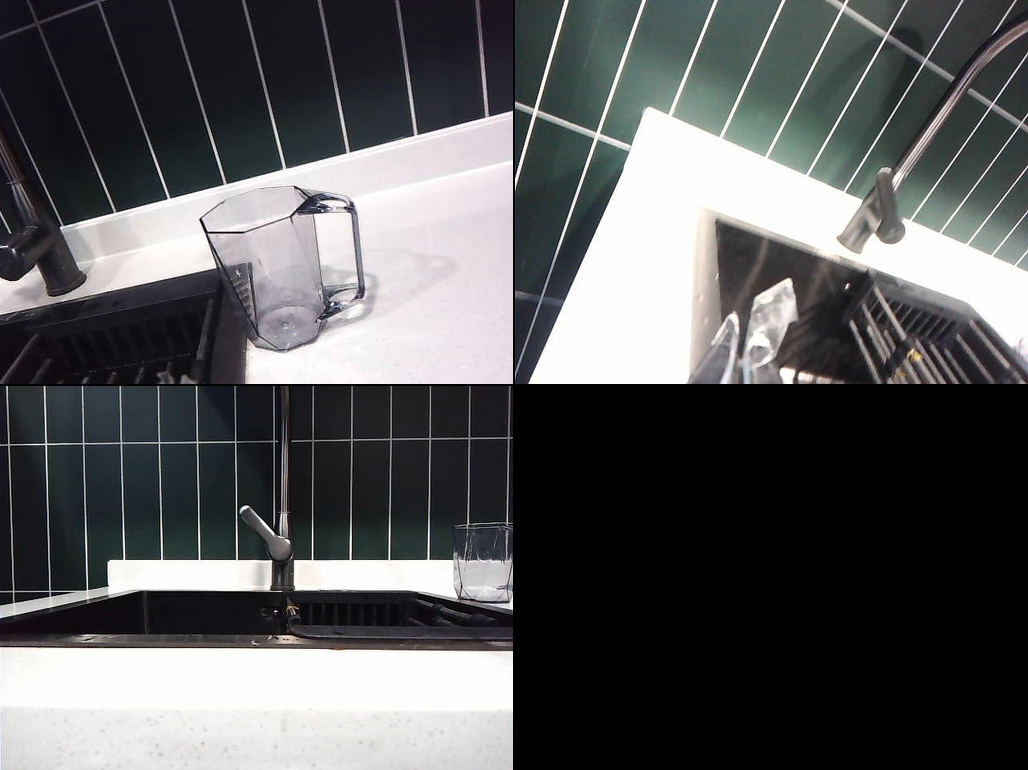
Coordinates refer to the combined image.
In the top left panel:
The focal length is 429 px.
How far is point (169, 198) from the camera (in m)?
0.56
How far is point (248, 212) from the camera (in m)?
0.32
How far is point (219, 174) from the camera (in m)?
0.54
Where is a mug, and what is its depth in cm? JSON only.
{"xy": [275, 274], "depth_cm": 28.3}
